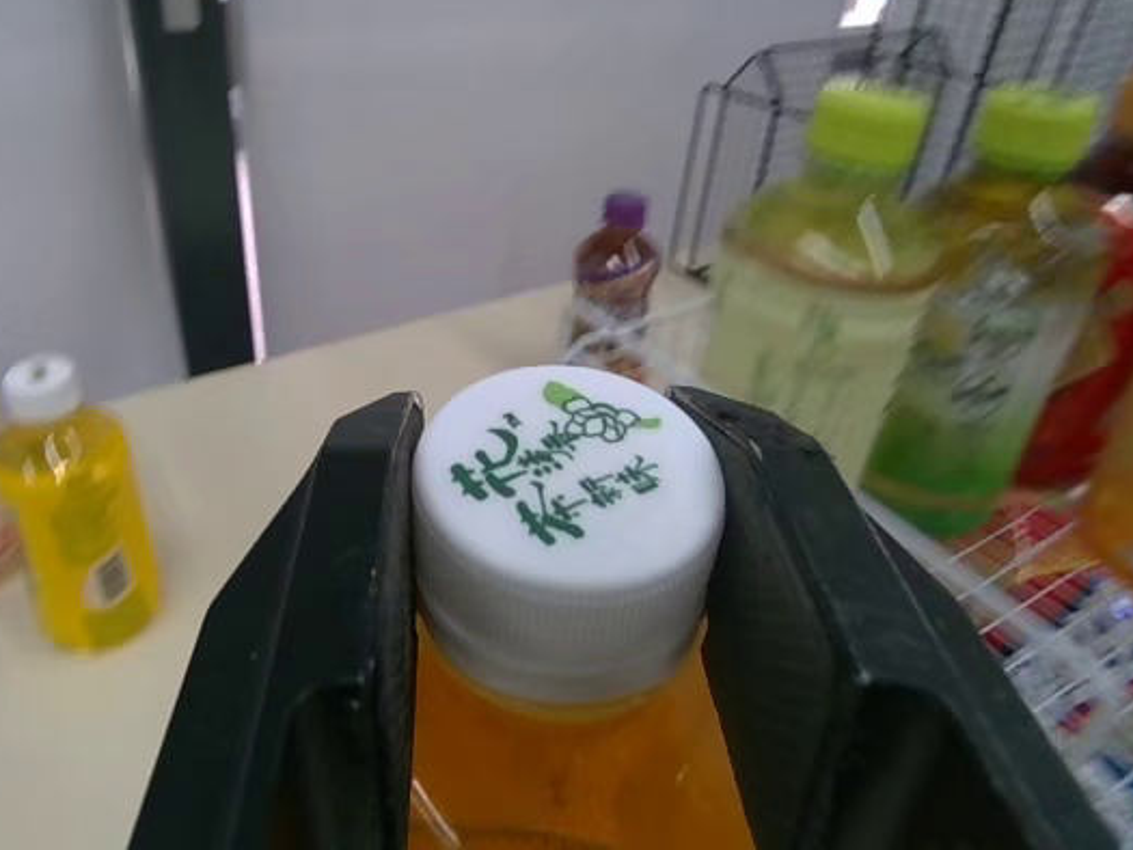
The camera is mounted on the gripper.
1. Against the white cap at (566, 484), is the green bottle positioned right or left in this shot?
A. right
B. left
A. right
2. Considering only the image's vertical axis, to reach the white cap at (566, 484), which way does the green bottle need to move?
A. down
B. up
A. down
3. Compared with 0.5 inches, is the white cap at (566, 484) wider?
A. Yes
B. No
A. Yes
